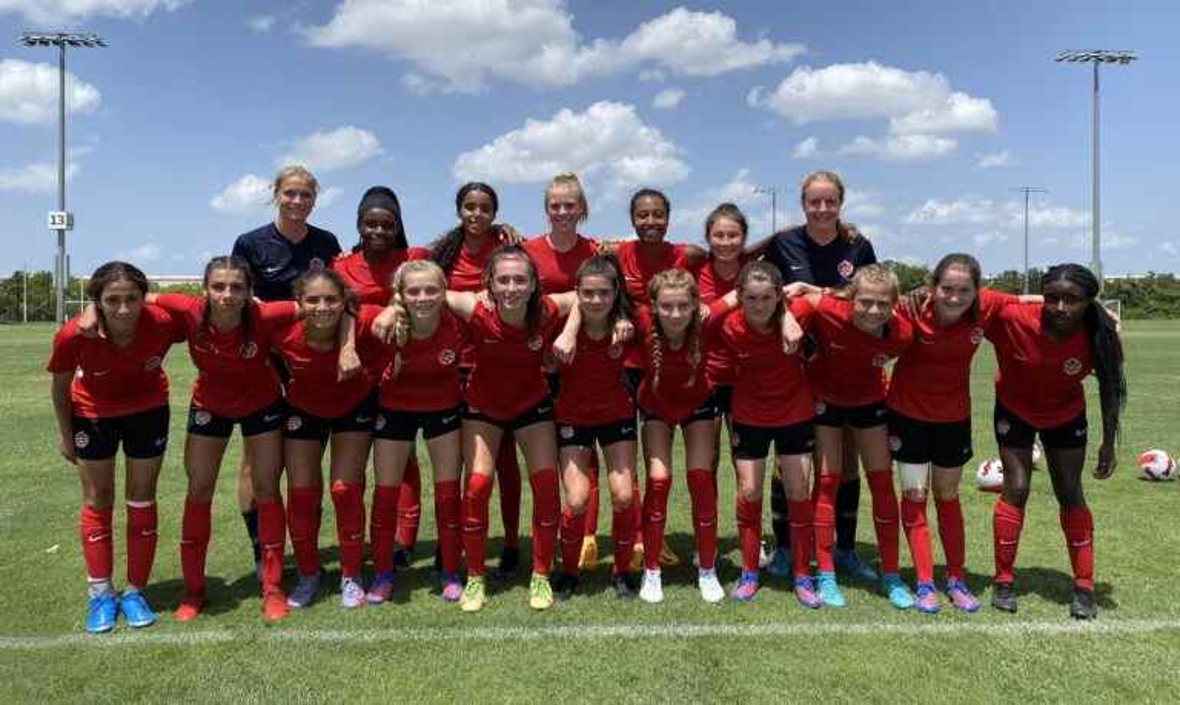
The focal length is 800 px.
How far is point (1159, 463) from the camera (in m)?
6.211
